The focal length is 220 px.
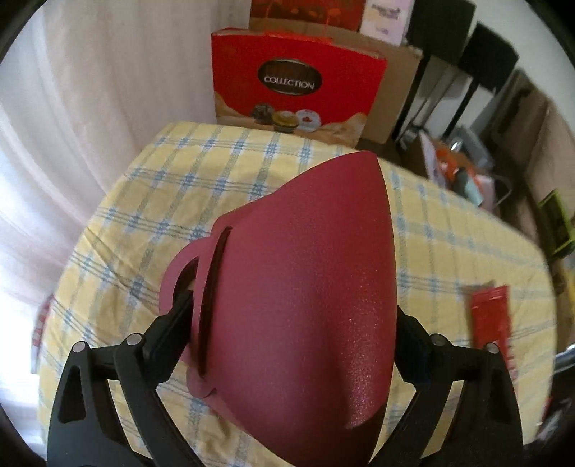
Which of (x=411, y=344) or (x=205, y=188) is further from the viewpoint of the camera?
(x=205, y=188)

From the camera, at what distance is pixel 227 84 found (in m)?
0.36

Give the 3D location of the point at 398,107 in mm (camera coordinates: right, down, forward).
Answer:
(264, -287, 411)

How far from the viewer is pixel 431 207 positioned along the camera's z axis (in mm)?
165

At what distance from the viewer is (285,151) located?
0.18 meters

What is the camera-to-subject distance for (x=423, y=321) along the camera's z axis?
11.3cm

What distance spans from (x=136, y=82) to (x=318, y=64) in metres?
0.29

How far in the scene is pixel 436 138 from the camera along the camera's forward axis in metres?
0.75

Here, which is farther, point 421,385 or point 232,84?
point 232,84

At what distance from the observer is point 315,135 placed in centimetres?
44.0

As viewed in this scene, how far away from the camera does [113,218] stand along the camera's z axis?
0.426 ft

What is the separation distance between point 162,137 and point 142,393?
0.21 m

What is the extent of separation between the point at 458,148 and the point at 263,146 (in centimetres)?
73.4

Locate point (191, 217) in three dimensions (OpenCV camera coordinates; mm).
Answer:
(-61, -9, 136)

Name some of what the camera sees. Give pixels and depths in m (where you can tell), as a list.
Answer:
- red carton (291, 90): 0.357 m
- dark red box (302, 295)
- white curtain (90, 108)
- tabletop (151, 201): 0.141 m
- red packet (491, 316)

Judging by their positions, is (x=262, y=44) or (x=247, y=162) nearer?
(x=247, y=162)

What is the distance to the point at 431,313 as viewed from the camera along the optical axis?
0.381 feet

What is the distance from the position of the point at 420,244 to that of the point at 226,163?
0.16 meters
